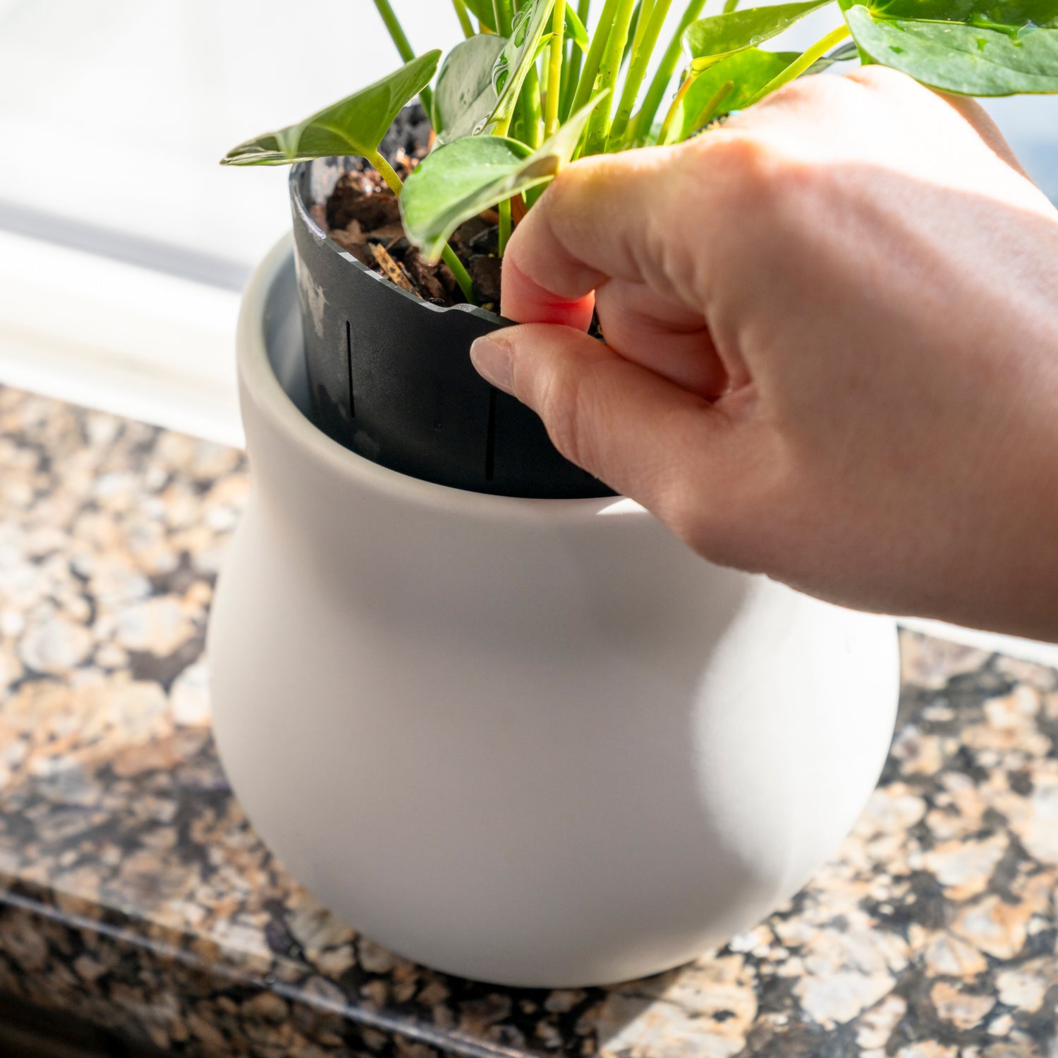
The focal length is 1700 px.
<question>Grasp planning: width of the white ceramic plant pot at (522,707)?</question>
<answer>Something like 161 millimeters.</answer>
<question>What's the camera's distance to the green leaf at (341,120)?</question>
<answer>327 millimeters, roughly.</answer>
